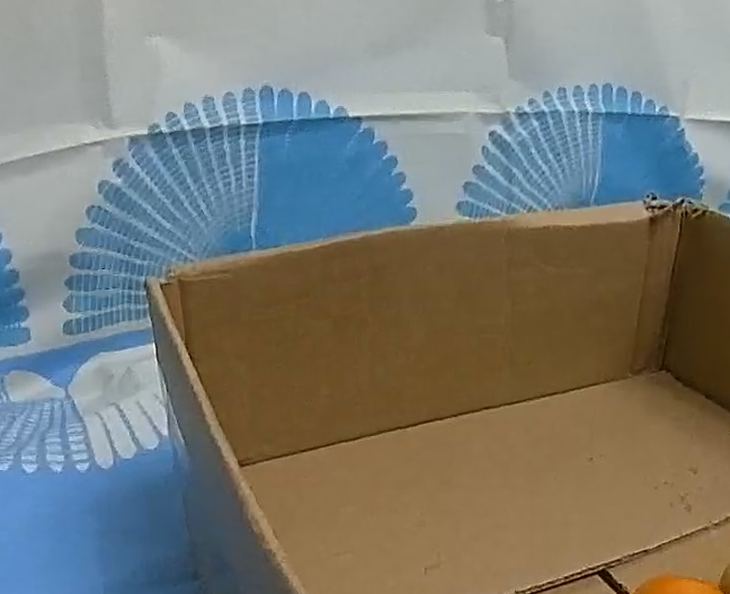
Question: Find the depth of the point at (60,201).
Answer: 54.4 cm

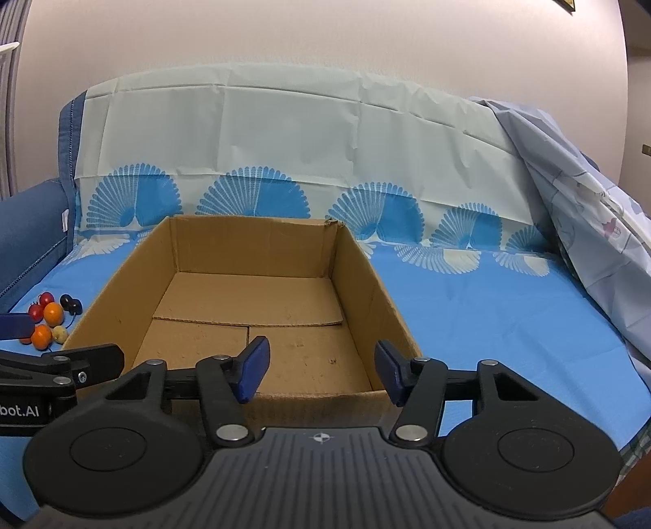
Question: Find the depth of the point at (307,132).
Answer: 65.0 cm

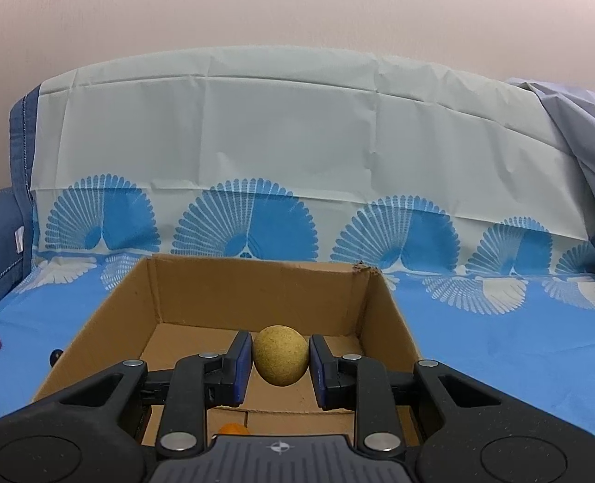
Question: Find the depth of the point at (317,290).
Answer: 40.9 cm

